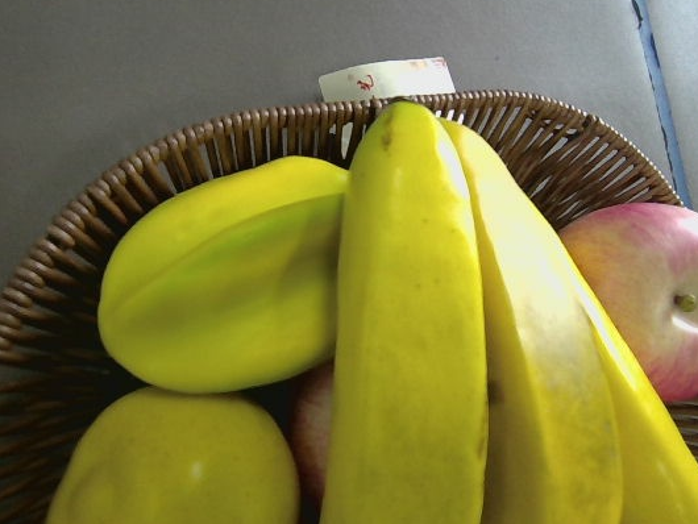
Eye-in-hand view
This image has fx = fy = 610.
Say the depth of the point at x=194, y=277.
=> 168 mm
What's the distance to the point at x=597, y=307 from the camera position?
=> 205 mm
What is the Euclidean distance between the point at x=194, y=277 and the point at x=597, y=307?
=> 131 mm
How much further from the camera does the point at x=445, y=12 appear to be than the point at x=319, y=170?
=> 94 mm
Need to know the nearer one: the point at x=152, y=123 or the point at x=15, y=419.
=> The point at x=15, y=419
